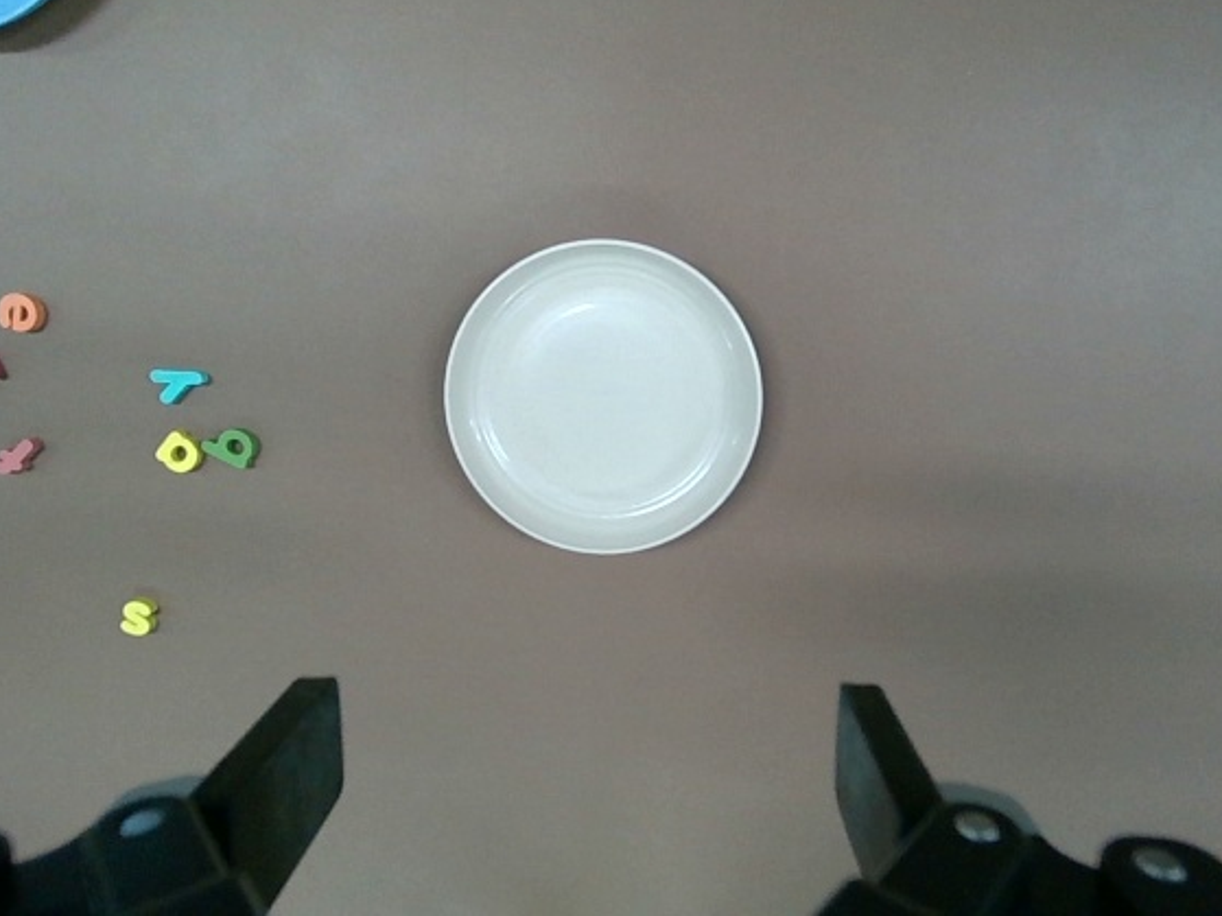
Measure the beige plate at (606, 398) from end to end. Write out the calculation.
True size ≈ 20.0 cm
Edges: (444, 396), (764, 396)
Size in pixels = 764 − 444 = 320 px
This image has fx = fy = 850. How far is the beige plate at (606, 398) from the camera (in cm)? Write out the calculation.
Depth = focal length × true size ÷ size in pixels = 850 × 20.0 ÷ 320 = 53.1 cm
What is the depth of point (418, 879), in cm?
60.6
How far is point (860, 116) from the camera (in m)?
0.523
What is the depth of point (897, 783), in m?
0.115
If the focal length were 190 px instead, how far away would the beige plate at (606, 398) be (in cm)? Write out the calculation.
Depth = focal length × true size ÷ size in pixels = 190 × 20.0 ÷ 320 = 11.9 cm
